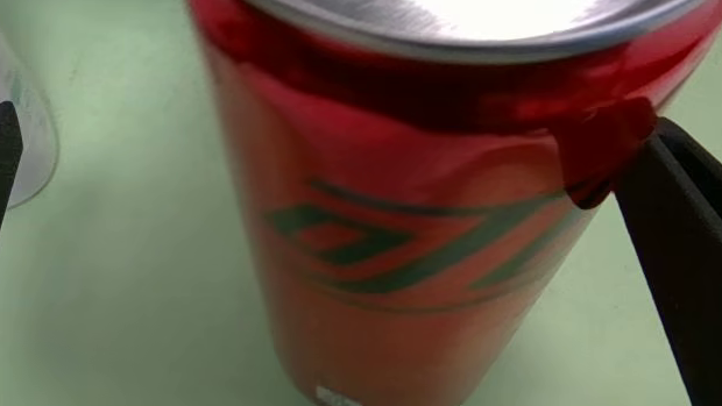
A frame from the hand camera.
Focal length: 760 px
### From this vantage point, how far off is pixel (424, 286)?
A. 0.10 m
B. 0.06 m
A

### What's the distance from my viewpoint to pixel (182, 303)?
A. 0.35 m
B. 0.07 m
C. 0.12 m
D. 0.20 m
D

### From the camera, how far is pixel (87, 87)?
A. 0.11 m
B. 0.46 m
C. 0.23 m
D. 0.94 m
C

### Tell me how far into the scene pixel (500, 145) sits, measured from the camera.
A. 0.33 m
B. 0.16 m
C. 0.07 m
C

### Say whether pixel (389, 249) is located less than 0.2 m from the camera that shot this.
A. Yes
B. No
A

